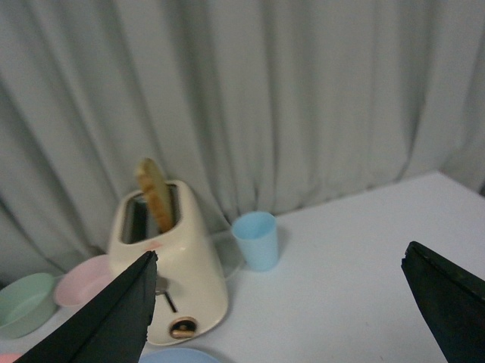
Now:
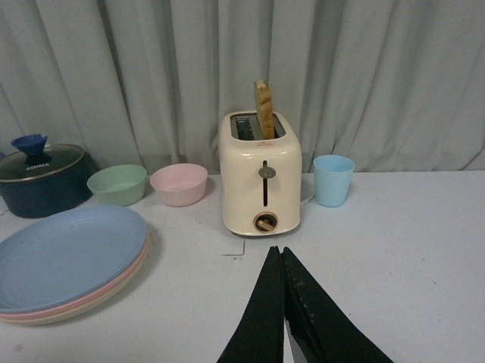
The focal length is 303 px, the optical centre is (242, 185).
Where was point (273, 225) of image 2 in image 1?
[192, 329]
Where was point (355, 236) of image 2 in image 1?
[292, 307]
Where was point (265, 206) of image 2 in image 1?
[176, 312]
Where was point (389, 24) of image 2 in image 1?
[271, 64]
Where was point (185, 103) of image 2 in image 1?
[73, 197]
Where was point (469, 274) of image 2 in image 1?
[417, 334]
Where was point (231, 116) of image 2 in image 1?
[127, 201]
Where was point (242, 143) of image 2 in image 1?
[128, 250]
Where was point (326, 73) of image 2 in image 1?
[223, 127]
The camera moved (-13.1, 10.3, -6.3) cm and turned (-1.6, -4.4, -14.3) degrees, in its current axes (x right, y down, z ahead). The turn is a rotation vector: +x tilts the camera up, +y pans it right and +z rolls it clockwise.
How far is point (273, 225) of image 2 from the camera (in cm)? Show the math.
Same point in image 1: (192, 329)
Lens distortion: small
With the camera's turn undone = (192, 329) rotated by (1.6, 4.4, 14.3) degrees = (184, 304)
Parallax in x = 184 - 273 = -89 px
Pixels from centre = 184 - 242 = -58 px
Depth = (focal length * move right - pixels from centre * move ahead) / parallax = (303 * (-13.1) - (-58) * (-6.3)) / (-89) = (-3969.3 - 365.4) / (-89) = -4334.7 / (-89) = 48.7 cm
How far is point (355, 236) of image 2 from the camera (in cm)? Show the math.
Same point in image 1: (292, 307)
Lens distortion: small
With the camera's turn undone = (292, 307) rotated by (1.6, 4.4, 14.3) degrees = (284, 310)
Parallax in y = 310 - 236 = 74 px
Pixels from centre = 310 - 185 = 125 px
Depth = (focal length * move down - pixels from centre * move ahead) / parallax = (303 * 10.3 - 125 * (-6.3)) / 74 = (3120.9 - (-787.5)) / 74 = 3908.4 / 74 = 52.8 cm
